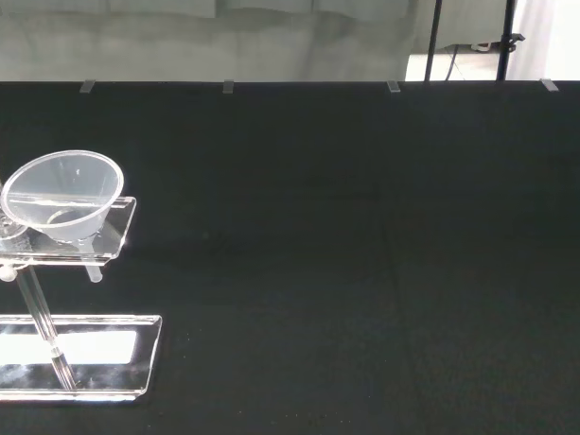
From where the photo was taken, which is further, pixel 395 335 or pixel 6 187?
pixel 395 335

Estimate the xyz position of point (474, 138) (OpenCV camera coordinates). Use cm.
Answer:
(29.4, -12.6, 92.4)

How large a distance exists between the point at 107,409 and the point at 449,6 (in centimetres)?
231.7

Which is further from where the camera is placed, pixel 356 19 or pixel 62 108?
pixel 356 19

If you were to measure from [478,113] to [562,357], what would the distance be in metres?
0.50

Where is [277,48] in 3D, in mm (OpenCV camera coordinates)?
(-32, -442, 1512)

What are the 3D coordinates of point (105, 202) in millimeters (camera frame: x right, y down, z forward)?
(-150, -12, 473)

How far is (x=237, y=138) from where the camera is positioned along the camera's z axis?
913 mm

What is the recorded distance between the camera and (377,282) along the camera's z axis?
68.3 centimetres

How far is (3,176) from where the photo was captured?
82.9cm

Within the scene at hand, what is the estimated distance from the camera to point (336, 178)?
83.7 centimetres

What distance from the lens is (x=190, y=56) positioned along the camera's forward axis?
148.9 cm

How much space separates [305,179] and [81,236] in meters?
0.43

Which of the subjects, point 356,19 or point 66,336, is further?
point 356,19

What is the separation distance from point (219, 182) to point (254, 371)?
32.4 cm

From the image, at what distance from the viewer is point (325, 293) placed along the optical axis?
2.189ft

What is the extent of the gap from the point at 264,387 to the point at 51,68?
3.891ft

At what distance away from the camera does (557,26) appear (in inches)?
76.05

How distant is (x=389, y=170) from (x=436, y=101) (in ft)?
0.77

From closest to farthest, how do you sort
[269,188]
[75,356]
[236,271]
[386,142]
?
[75,356]
[236,271]
[269,188]
[386,142]

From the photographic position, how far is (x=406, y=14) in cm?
149.1

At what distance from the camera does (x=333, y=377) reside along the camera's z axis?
0.58 metres

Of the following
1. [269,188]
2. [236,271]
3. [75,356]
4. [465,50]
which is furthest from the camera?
[465,50]
